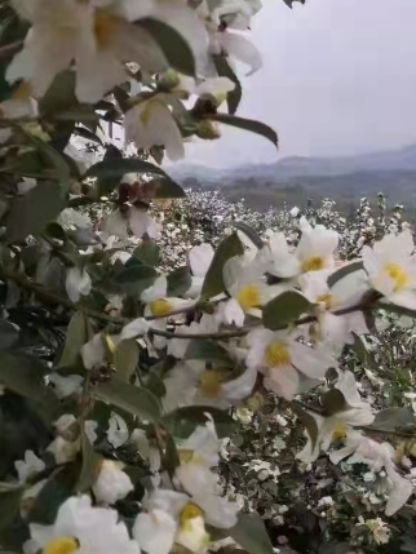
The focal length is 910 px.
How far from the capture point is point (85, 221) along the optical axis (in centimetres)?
99

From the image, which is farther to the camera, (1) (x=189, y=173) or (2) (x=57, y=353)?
(1) (x=189, y=173)

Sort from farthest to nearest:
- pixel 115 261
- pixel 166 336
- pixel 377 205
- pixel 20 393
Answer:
1. pixel 377 205
2. pixel 115 261
3. pixel 166 336
4. pixel 20 393

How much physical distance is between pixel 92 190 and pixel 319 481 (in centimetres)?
109

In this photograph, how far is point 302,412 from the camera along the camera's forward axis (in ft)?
2.61

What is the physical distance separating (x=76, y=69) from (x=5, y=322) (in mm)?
284

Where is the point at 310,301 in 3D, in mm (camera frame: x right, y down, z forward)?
(71, 17, 644)

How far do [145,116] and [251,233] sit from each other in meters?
0.13

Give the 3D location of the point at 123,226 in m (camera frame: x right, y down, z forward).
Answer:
(-0.09, -0.05, 0.92)

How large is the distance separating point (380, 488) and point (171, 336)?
41.8 inches

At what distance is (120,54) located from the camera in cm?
43

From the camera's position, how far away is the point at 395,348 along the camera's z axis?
7.21 ft

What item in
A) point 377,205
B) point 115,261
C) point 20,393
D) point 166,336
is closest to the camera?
point 20,393

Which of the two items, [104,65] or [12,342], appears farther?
[12,342]

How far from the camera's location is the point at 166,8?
1.30 ft

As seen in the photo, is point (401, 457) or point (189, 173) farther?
point (189, 173)

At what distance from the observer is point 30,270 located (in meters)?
0.82

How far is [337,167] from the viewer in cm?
338

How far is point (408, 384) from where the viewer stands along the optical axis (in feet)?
6.33

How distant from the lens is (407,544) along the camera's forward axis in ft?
5.32

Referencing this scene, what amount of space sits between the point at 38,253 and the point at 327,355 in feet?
0.95

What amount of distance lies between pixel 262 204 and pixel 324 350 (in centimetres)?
323

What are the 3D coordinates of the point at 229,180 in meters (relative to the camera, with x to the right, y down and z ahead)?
(0.09, -0.41, 3.81)
